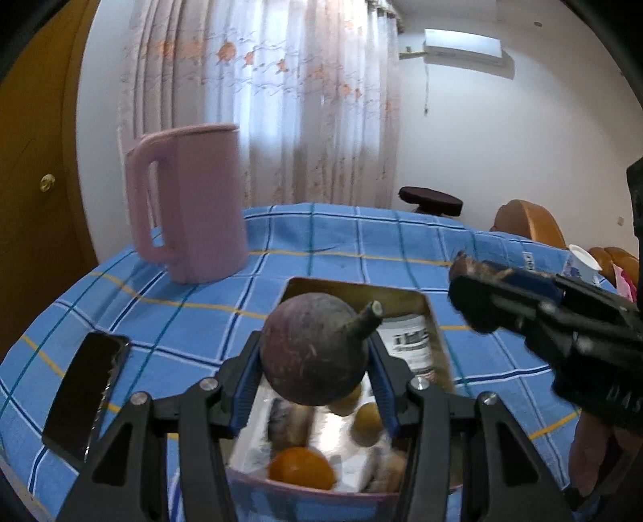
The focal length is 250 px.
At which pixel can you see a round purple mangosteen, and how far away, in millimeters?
(314, 355), 84 millimeters

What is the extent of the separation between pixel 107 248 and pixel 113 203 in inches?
6.31

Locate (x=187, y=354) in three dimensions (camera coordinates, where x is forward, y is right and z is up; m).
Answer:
(0.205, -0.123, -0.077)

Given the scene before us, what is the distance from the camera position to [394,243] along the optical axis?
40.3 centimetres

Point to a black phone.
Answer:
(87, 390)

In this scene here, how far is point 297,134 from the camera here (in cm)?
121.7

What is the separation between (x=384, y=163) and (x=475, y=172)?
959 millimetres

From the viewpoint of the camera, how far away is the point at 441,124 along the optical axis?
1.895 metres

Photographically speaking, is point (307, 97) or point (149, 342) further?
point (307, 97)

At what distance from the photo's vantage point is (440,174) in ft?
7.007

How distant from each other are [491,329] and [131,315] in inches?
13.57

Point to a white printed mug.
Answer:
[581, 261]

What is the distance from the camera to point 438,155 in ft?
6.761

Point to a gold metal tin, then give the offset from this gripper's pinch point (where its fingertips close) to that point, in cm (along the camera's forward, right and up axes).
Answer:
(354, 291), offset (12.6, 4.2, 1.7)

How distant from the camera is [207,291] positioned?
0.981 ft

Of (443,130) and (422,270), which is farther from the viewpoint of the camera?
(443,130)

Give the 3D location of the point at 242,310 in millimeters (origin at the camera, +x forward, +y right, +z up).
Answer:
(269, -82, -41)

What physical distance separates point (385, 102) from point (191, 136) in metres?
2.243

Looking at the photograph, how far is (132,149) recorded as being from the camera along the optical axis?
0.593ft

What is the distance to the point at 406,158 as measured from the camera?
88.05 inches

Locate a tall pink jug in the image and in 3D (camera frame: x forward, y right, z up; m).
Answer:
(189, 201), at (0.267, -0.155, 0.091)

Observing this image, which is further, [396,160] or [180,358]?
[396,160]

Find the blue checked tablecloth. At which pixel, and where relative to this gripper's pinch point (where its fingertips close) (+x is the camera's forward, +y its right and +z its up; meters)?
(342, 241), offset (0.275, 0.046, 0.090)
